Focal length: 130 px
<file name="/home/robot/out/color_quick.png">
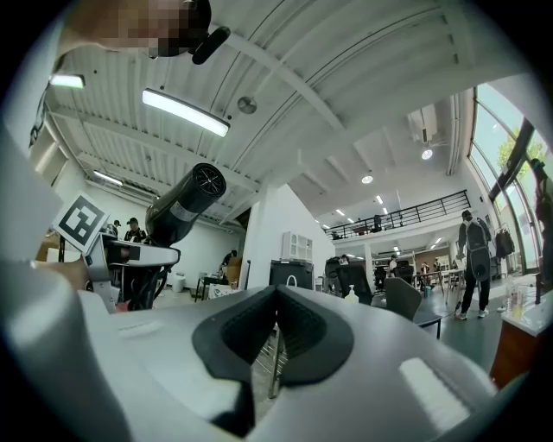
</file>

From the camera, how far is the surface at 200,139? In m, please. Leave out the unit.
1.71
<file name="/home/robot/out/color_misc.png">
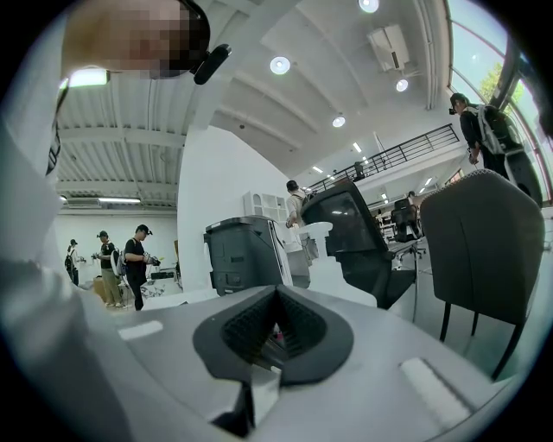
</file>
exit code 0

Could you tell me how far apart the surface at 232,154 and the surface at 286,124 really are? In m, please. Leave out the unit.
4.11
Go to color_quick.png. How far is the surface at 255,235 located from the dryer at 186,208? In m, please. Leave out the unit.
1.98
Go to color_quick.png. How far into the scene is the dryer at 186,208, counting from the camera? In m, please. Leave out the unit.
0.15
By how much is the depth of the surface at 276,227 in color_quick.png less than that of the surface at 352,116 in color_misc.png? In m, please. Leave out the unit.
1.27
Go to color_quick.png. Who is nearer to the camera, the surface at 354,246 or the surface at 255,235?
surface at 255,235
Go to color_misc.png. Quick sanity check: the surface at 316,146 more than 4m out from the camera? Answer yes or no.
Yes
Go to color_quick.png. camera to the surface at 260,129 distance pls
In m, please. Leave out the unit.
1.56
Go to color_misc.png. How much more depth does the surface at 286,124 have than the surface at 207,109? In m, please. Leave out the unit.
4.10
